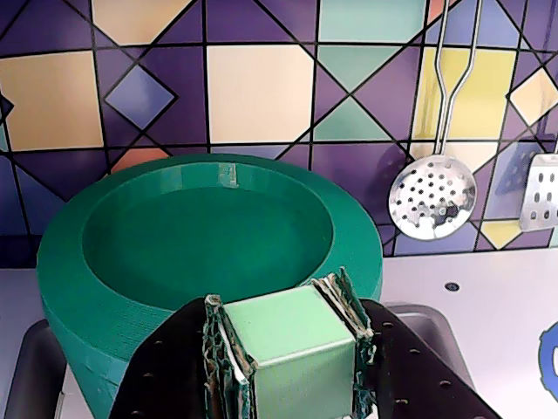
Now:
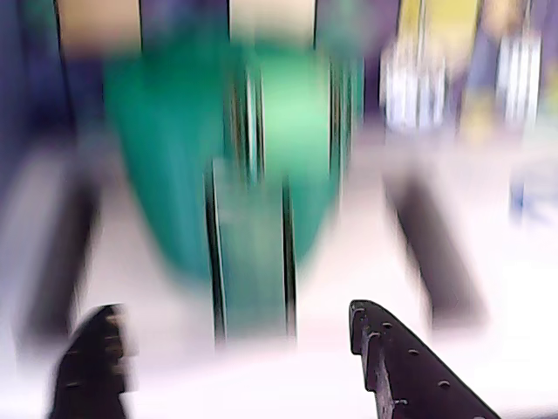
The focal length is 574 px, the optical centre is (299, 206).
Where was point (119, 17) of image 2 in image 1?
[84, 138]
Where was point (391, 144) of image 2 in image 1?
[401, 271]
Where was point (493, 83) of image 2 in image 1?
[516, 199]
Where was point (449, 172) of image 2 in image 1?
[469, 306]
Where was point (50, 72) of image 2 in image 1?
[6, 199]
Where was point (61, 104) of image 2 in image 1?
[21, 233]
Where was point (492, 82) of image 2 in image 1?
[514, 198]
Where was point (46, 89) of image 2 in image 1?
[3, 217]
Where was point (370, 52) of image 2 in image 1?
[377, 171]
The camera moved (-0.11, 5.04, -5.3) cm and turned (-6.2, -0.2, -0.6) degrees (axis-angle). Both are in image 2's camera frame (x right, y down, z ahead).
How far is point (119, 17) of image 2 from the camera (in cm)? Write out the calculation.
Same point in image 1: (84, 138)
Lens distortion: too large to triangulate
Depth by eye ≈ 35.9 cm
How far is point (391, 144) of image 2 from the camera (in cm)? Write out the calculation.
Same point in image 1: (401, 271)
Lens distortion: small
Corrected for the turn = (401, 271) rotated by (6.2, 0.2, 0.6) degrees = (402, 210)
Shift in y = 210 − 144 = 66 px
Pixels from centre = 210 − 206 = 4 px
Depth = (focal length × move down − pixels from centre × move ahead) / shift = (574 × 5.04 − 4 × (-5.3)) / 66 = (2892.96 − (-21.2)) / 66 = 2914.16 / 66 = 44.2 cm
